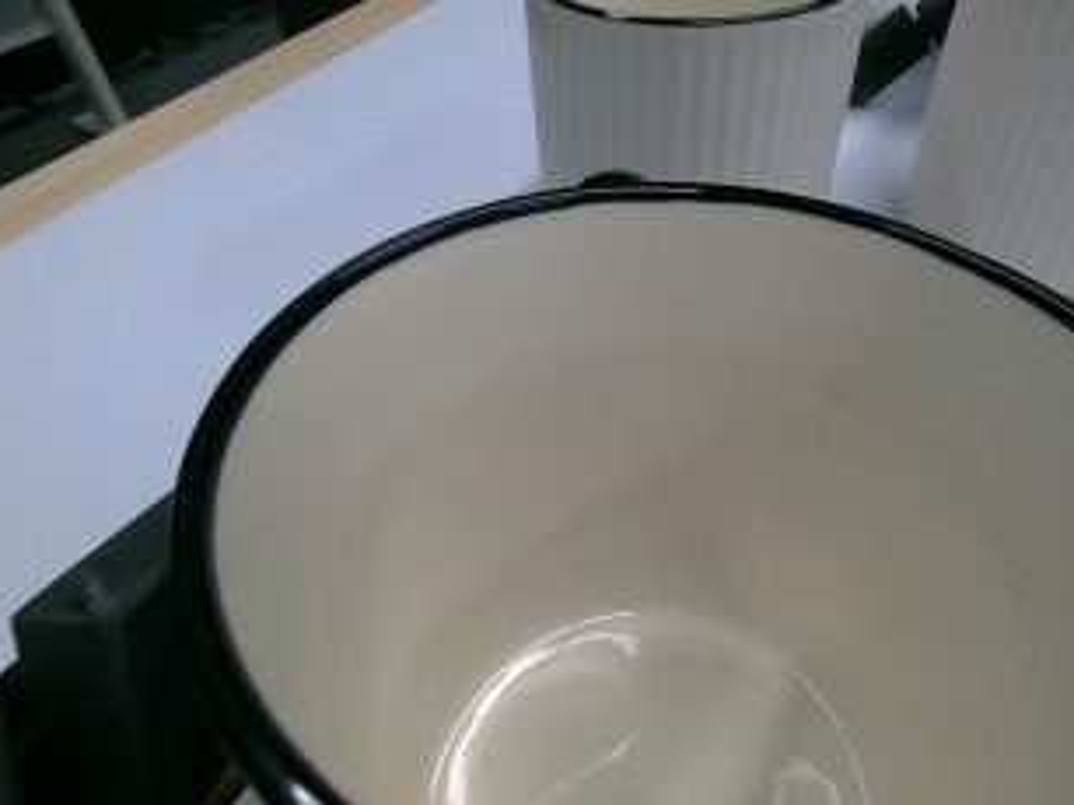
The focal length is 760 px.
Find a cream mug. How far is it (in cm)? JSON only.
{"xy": [687, 89], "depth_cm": 17.0}
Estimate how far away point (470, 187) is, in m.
0.30
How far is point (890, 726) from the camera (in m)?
0.11
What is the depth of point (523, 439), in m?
0.11
